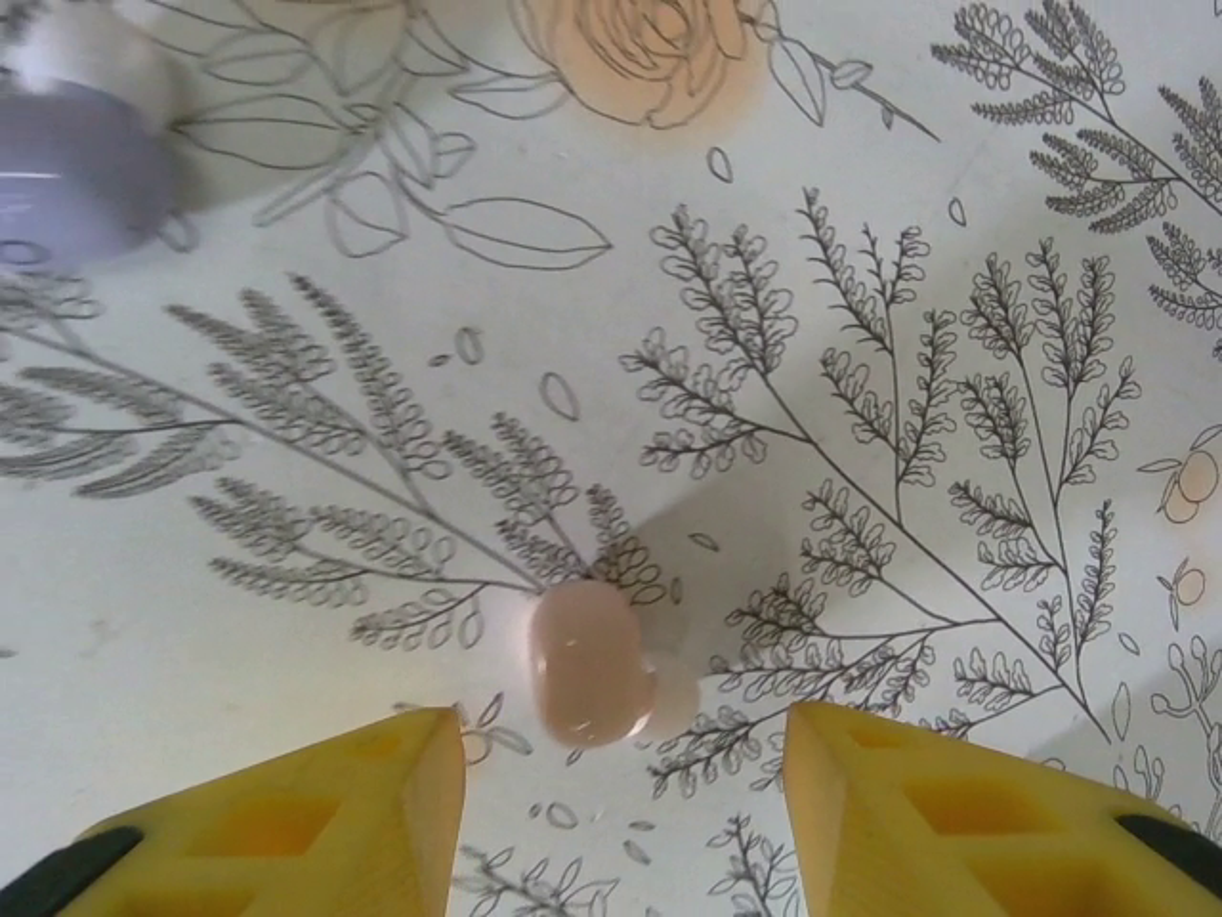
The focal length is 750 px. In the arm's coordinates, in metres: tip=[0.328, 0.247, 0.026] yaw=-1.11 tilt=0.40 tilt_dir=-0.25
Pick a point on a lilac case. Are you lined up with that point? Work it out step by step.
Lilac case: at (86, 180)
Going straight down, the gripper lands at: (610, 714)
Offset right in the picture ≈ -0.052 m
Offset up in the picture ≈ 0.065 m
Picture right, in the arm's axes = (cos(yaw), sin(yaw)) = (cos(-1.11), sin(-1.11)) = (0.445, -0.896)
Picture up, in the arm's axes = (-sin(yaw), cos(yaw)) = (0.896, 0.445)
Move = offset right * picture right + offset up * picture up = -0.052 * (0.445, -0.896) + 0.065 * (0.896, 0.445) = (0.035, 0.076) m
Target = tip + move = (0.328, 0.247) + (0.035, 0.076) = (0.363, 0.323) m
Length of the move = sqrt(0.035^2 + 0.076^2) = 0.084 m
Lined up (within 0.02 m)? 0.084 >= 0.02, so no
